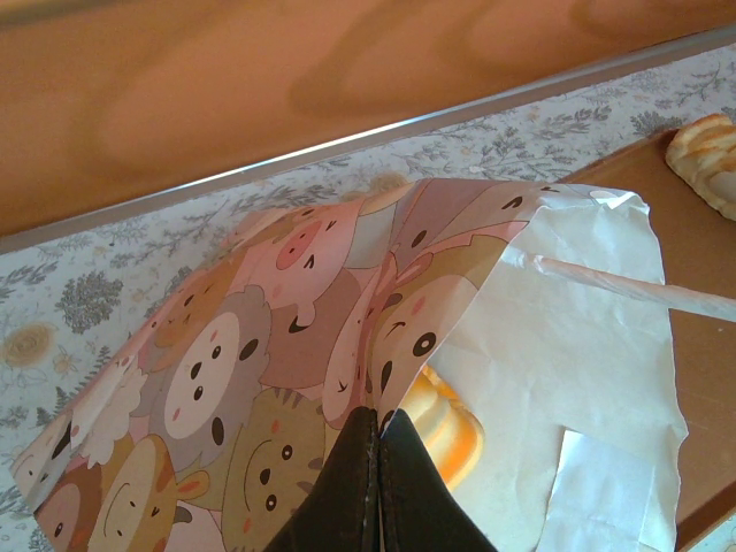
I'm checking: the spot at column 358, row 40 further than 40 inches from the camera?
no

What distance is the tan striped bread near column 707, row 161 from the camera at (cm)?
The tan striped bread near column 707, row 161 sits about 41.1 centimetres away.

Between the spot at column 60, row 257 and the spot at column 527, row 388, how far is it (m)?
0.440 metres or so.

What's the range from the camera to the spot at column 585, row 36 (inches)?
Around 21.0 inches.

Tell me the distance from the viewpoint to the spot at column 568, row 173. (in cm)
Estimated at 46.0 centimetres.

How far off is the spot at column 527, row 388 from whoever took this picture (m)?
The spot at column 527, row 388 sits about 0.202 metres away.

